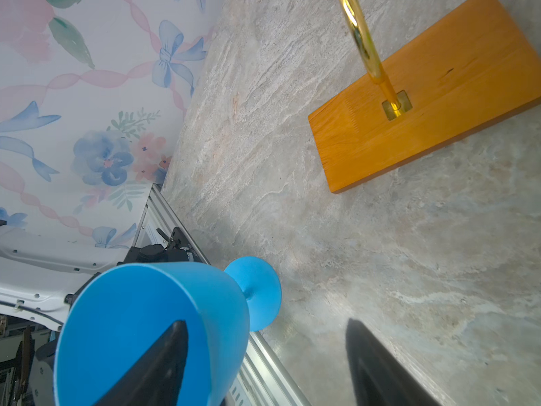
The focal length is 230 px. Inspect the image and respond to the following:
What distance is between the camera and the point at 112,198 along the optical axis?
0.662 m

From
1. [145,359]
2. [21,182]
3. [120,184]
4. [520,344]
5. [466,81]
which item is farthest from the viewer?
[120,184]

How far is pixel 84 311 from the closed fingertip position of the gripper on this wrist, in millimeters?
92

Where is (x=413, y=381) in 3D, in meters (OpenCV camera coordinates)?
(0.041, 0.048, 0.066)

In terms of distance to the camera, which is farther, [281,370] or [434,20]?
[281,370]

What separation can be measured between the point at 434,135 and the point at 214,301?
0.265 m

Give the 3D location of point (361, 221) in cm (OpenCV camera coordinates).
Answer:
(11.9, 2.3, 30.2)

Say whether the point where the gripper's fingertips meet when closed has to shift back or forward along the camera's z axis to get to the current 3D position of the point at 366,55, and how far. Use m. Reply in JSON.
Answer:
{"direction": "forward", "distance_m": 0.061}

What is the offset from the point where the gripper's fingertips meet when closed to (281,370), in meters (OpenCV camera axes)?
(0.019, 0.194, 0.259)

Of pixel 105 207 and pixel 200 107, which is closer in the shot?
pixel 200 107

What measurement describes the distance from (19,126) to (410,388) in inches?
28.44

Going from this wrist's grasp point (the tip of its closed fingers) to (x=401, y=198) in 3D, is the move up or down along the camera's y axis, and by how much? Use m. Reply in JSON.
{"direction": "up", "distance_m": 0.055}

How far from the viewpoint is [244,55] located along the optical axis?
1.618 feet

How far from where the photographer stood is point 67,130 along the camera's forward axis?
519 millimetres

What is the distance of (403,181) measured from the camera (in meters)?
0.275

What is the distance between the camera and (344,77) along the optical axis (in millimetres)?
338

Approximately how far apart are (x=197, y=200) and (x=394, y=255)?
1.424 feet

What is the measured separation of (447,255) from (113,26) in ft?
2.357

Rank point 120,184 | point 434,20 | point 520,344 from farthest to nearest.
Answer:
1. point 120,184
2. point 434,20
3. point 520,344

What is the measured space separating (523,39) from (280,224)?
32.4cm

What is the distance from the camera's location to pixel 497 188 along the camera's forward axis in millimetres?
224

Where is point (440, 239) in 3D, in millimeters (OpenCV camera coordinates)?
(182, 36, 247)

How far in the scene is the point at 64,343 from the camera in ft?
0.349

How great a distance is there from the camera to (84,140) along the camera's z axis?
1.809ft

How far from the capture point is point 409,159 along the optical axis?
0.860 feet

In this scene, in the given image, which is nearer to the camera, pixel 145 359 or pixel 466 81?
pixel 145 359

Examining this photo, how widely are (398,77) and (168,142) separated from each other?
24.58 inches
